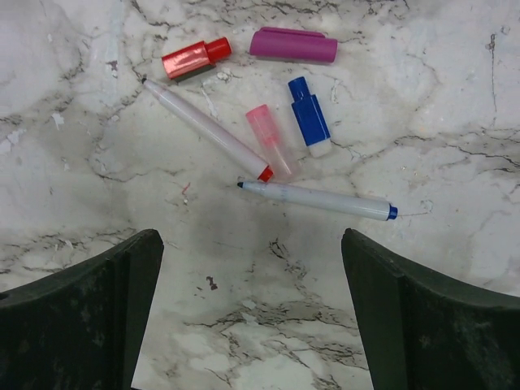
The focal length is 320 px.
Input: In standard pixel coordinates, does the red cap near <195, 58> have a larger x-coordinate than the purple cap near <293, 45>?
Output: no
Input: Suppose a straight sweep across the picture passes the purple cap near <293, 45> and then the red cap near <195, 58>. Does it end on the right or left side?
Output: left
